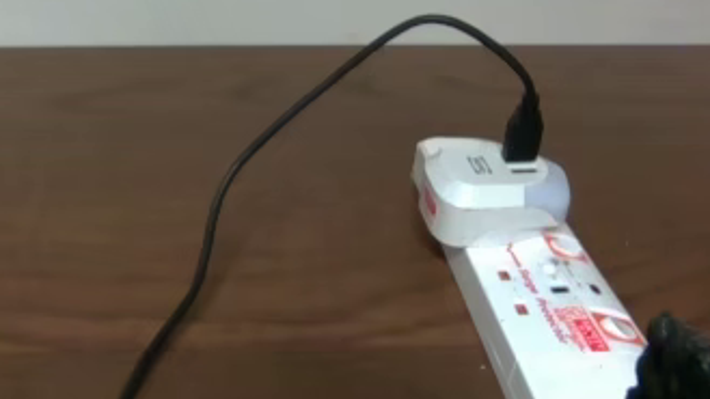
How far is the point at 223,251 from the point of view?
14.61 inches

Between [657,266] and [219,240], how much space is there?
23.2 centimetres

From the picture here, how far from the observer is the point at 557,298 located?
327 mm

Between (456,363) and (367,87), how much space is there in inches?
10.81

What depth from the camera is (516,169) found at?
1.160 feet

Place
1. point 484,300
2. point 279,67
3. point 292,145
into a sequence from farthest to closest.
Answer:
point 279,67
point 292,145
point 484,300

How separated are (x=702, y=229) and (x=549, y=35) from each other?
0.258 m

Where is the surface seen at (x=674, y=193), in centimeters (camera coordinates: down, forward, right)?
(-0.5, 45.2, 19.1)

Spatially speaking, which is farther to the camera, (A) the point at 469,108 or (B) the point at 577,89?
(B) the point at 577,89

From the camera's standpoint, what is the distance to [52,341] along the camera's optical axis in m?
0.309

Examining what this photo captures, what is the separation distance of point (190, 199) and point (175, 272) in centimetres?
6.4

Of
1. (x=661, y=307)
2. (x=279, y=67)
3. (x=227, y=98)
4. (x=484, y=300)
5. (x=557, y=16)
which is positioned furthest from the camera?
(x=557, y=16)

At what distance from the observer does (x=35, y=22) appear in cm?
55.2

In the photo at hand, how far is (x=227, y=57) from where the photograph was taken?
1.881 feet

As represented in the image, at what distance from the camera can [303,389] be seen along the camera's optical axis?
303mm

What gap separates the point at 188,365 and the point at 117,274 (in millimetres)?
72

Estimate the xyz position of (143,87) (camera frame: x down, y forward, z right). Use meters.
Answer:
(-0.086, 0.519, -0.163)

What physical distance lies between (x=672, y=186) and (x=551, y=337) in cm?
19.9

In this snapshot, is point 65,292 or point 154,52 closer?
point 65,292

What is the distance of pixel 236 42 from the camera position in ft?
1.928

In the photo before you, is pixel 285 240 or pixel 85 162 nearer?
pixel 285 240

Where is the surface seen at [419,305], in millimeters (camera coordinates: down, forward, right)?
(51, 352, 30)

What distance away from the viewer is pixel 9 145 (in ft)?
1.442
